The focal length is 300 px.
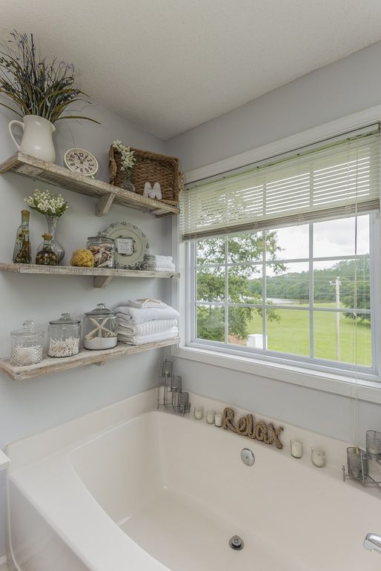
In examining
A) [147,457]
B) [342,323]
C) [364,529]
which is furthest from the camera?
[147,457]

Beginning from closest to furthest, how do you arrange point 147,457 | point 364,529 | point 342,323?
1. point 364,529
2. point 342,323
3. point 147,457

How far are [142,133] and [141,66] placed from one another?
22.1 inches

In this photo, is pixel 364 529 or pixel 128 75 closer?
pixel 364 529

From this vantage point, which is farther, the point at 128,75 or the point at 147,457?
the point at 147,457

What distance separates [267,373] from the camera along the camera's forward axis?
1629 mm

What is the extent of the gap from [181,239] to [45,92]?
113cm

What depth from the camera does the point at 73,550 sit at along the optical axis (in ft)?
3.10

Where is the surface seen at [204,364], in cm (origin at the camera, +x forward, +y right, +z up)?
(194, 9, -51)

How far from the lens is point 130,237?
1839 millimetres

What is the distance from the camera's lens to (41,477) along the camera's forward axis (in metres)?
1.32

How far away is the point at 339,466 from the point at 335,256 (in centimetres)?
101

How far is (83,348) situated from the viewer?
1587 millimetres

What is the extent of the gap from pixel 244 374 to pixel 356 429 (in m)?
0.60

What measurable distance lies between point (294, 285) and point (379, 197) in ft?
1.94

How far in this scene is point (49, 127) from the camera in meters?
1.36

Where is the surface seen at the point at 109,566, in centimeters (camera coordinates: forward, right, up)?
(88, -24, -83)

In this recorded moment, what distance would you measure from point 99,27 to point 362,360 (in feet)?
6.31

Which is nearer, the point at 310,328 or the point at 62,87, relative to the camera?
the point at 62,87

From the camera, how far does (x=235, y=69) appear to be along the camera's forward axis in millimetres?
1504

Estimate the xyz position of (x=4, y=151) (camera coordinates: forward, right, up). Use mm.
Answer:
(1369, -854, 615)

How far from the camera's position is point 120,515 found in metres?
1.61

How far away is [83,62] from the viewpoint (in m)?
1.45
